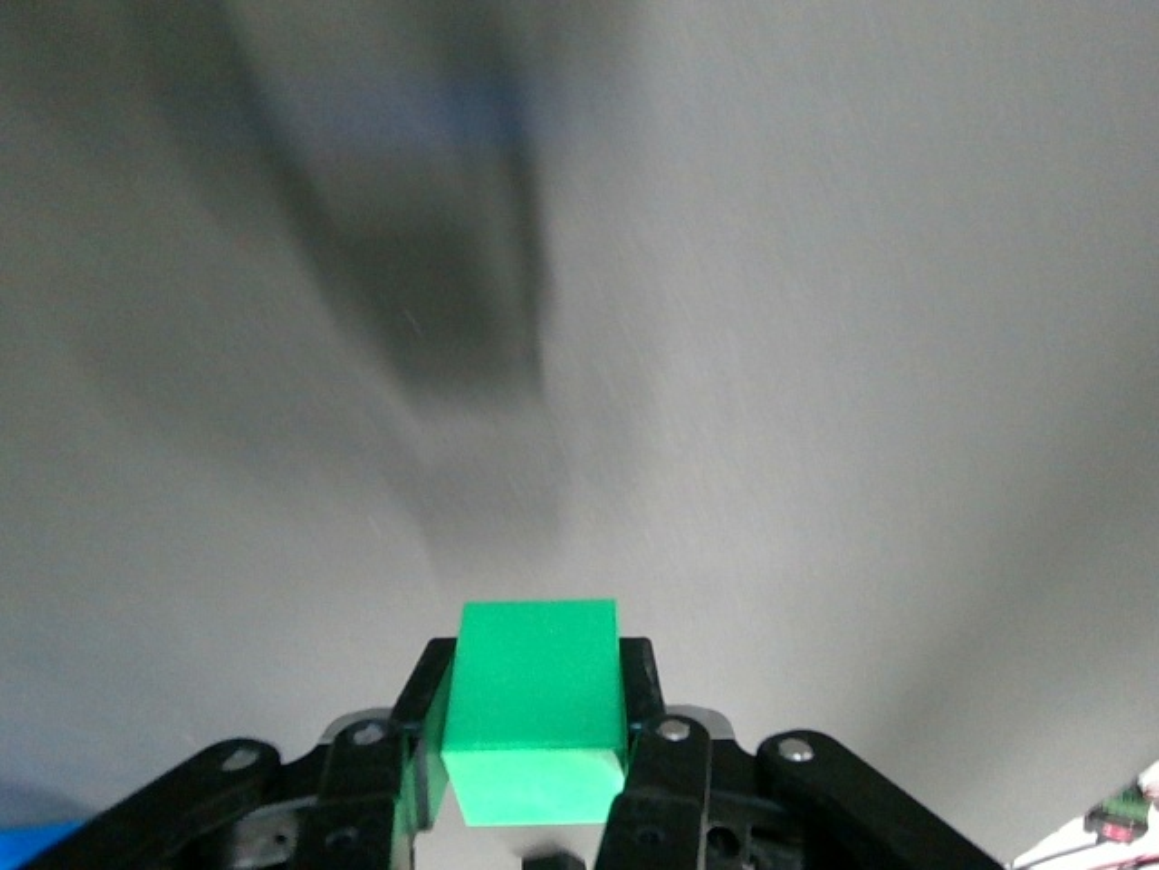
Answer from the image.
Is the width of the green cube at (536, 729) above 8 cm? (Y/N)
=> N
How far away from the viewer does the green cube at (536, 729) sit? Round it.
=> Around 13 cm.
